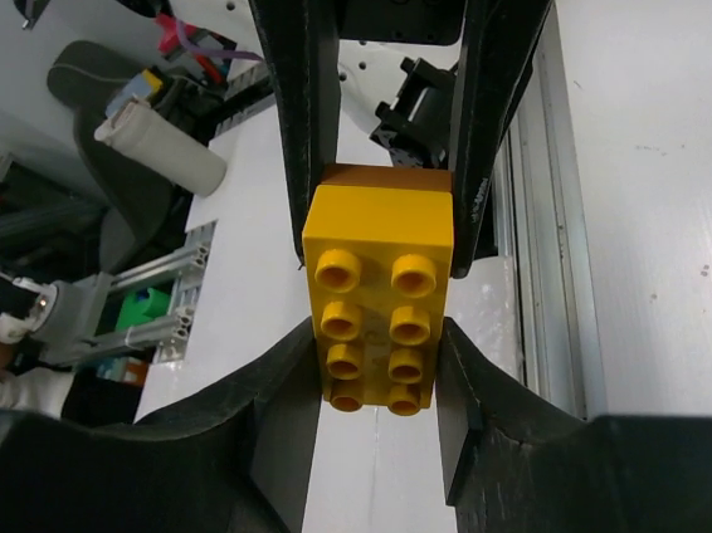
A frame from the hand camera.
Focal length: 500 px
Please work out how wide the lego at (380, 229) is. roughly 3.1 centimeters
